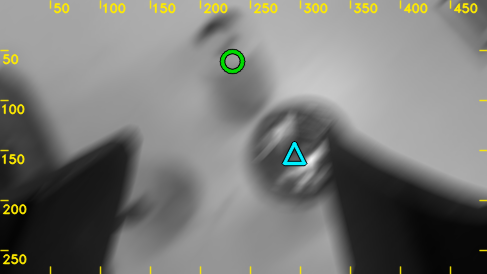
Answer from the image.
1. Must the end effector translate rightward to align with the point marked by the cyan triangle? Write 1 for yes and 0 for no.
1
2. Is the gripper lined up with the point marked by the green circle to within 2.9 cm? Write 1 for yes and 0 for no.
0
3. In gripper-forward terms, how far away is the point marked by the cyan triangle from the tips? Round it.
3 cm more.
